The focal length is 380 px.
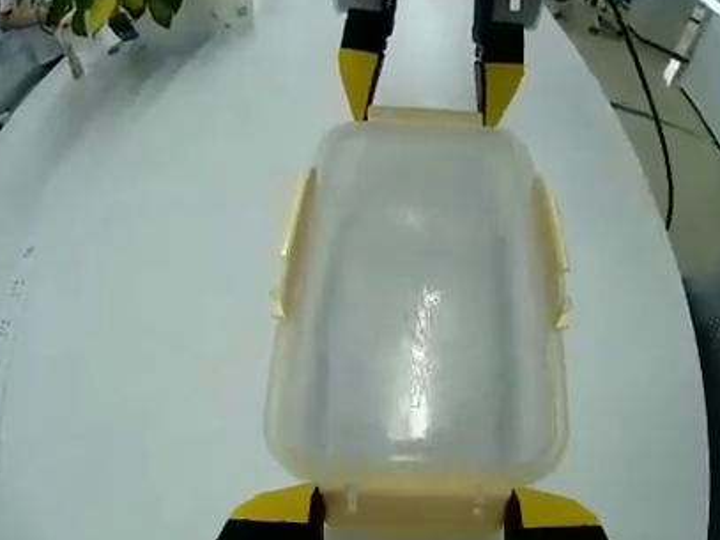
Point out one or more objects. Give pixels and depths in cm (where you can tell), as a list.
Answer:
- white table (108, 356): 21.8 cm
- container (421, 330): 17.3 cm
- yellow latch (416, 501): 9.5 cm
- side latches (289, 243)

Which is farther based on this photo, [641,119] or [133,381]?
[641,119]

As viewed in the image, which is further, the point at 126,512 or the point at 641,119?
the point at 641,119

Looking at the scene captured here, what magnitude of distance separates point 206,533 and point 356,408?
0.12 metres

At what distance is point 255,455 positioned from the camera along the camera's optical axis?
0.590ft

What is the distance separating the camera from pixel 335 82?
340 mm

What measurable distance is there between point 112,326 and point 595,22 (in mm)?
3538

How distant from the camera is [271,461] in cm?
17.8

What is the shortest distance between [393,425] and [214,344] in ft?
0.40

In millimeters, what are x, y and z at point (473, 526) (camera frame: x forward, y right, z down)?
(94, 33, 80)

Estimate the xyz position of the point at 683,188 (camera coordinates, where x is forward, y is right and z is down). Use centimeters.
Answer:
(130.8, 155.8, -47.3)

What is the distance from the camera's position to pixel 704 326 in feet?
0.62

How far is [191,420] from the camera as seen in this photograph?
19.2 cm

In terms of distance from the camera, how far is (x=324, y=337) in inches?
6.96

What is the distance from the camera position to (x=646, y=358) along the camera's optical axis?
0.599ft

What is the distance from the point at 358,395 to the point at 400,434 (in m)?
0.03

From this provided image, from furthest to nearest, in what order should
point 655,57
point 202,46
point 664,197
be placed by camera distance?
1. point 655,57
2. point 664,197
3. point 202,46

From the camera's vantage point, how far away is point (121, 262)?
10.08 inches
